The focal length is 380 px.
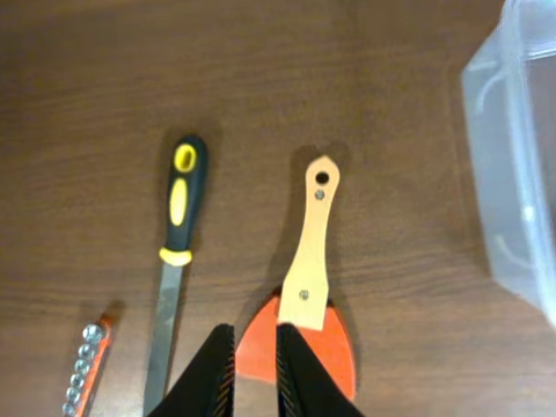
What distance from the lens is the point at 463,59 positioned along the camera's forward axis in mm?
282

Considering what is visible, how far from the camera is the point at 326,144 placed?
0.971 feet

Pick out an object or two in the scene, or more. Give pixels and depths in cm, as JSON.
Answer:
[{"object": "scraper", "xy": [309, 248], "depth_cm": 28.2}]

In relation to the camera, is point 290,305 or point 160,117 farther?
point 160,117

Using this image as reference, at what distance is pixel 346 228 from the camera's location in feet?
0.963

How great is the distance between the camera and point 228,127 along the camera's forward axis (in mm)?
307

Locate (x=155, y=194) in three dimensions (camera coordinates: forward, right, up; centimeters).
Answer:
(31.6, -10.5, 1.2)

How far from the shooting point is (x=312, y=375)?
6.7cm

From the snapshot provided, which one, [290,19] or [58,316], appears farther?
[58,316]

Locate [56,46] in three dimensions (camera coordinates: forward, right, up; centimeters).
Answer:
(33.0, -20.2, 14.7)

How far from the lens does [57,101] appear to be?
1.081ft

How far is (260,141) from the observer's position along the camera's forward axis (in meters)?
0.303

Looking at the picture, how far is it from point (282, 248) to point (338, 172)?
7.5 cm

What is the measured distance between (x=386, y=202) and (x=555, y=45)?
0.520 feet

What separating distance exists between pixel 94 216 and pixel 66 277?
6.2 centimetres

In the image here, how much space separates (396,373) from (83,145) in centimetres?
32.2

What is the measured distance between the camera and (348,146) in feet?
0.964
